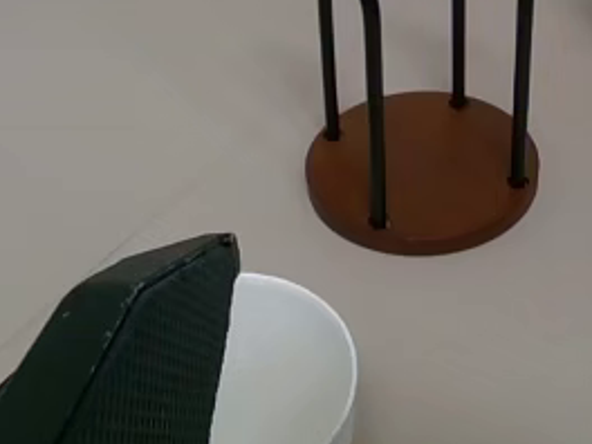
Question: How far is it from point (162, 281) over to point (418, 346) (cm)? Leave out the unit.
Answer: 24.0

Question: Looking at this photo, what's the depth of point (261, 153) (cm)? Leave out the unit.
Answer: 39.8

Question: What's the distance from my viewpoint to point (418, 346) (cm)? Leave out the unit.
Answer: 31.5

Question: Camera distance of point (483, 158) (cm)? Leave out the unit.
Answer: 37.2

